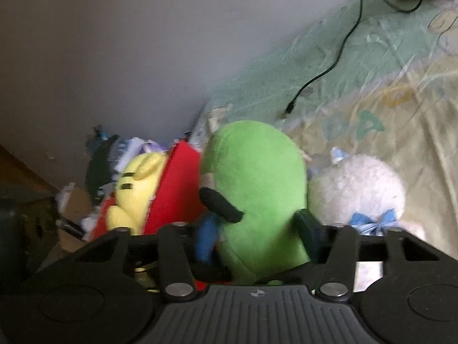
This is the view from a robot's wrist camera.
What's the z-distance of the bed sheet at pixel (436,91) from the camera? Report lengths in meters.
0.220
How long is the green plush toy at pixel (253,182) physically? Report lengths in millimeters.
87
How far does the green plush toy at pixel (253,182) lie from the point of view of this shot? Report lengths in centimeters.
13.6
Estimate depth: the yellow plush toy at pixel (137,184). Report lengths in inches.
9.1
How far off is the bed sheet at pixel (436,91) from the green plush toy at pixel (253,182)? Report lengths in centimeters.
21.4
